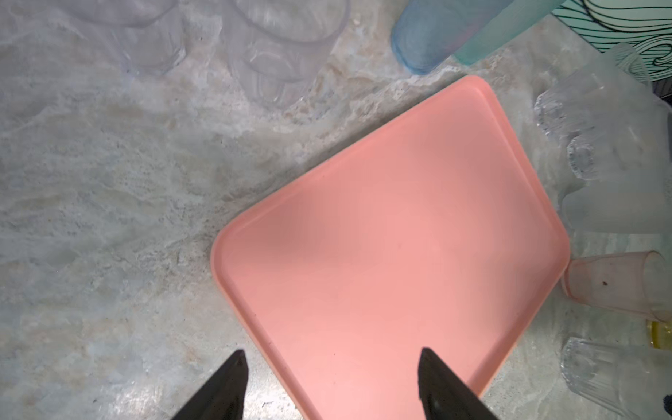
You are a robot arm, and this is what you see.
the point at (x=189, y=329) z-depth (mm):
178
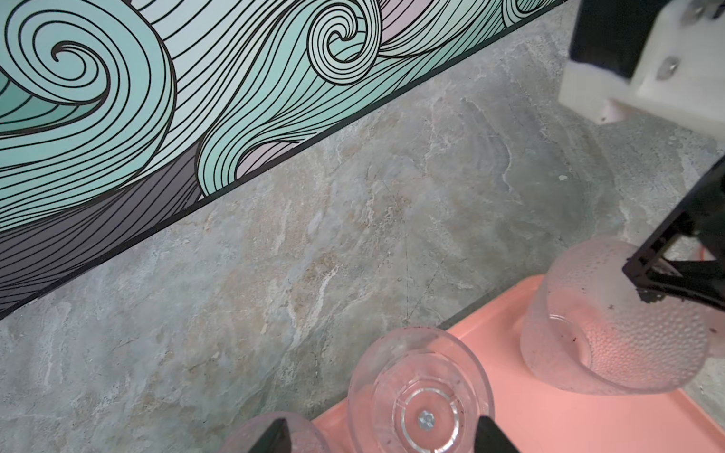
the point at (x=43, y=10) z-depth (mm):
331
